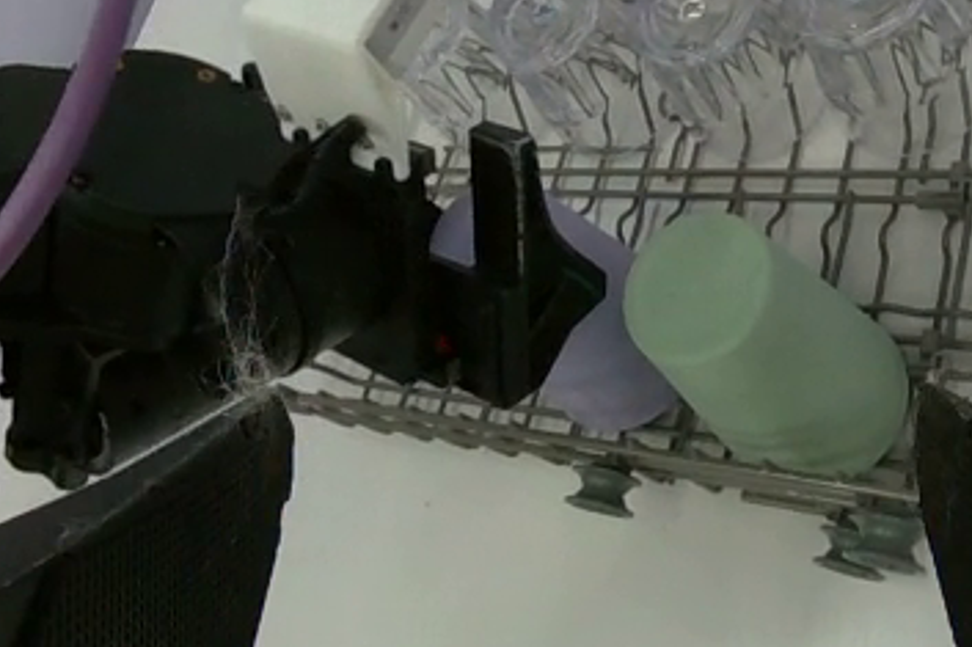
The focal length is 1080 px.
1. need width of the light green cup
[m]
around 0.070 metres
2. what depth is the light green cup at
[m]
around 0.396 metres
